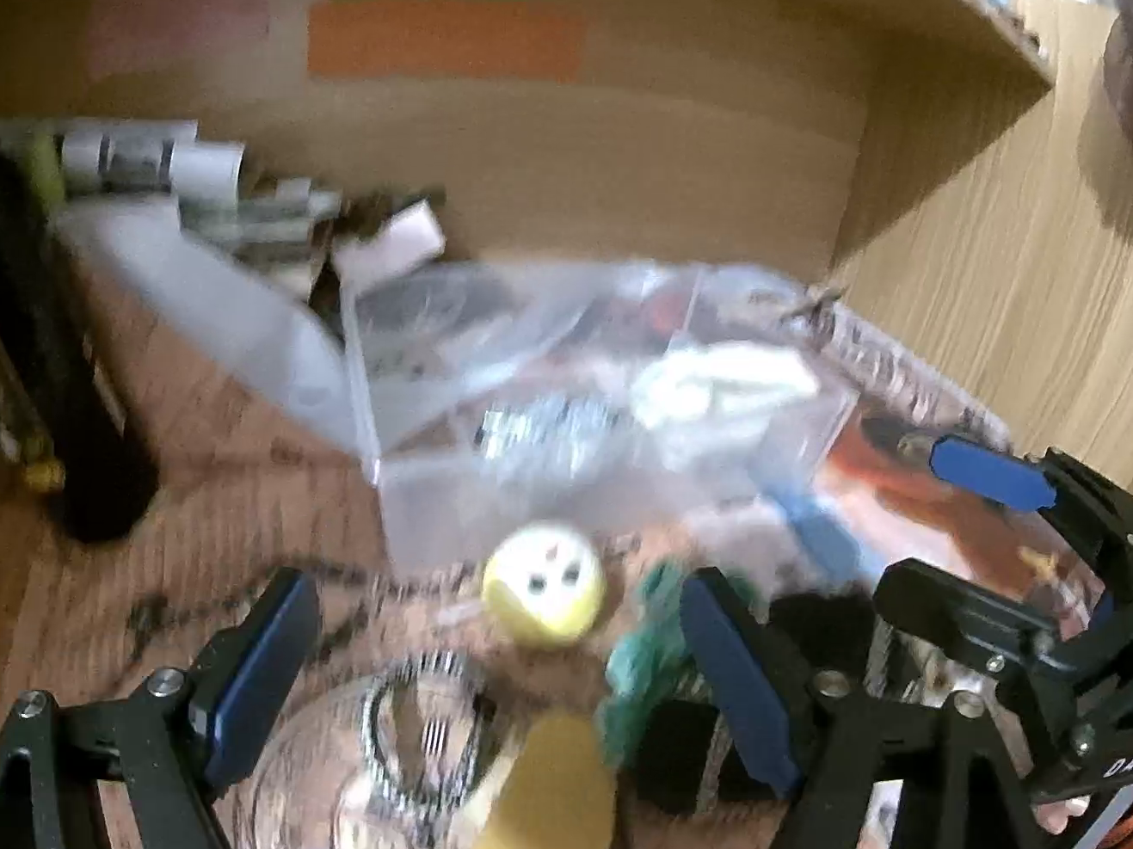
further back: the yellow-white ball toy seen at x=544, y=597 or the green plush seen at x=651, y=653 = The yellow-white ball toy.
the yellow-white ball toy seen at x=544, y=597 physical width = 4.9 centimetres.
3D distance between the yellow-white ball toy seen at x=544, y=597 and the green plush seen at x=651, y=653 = 5.2 centimetres.
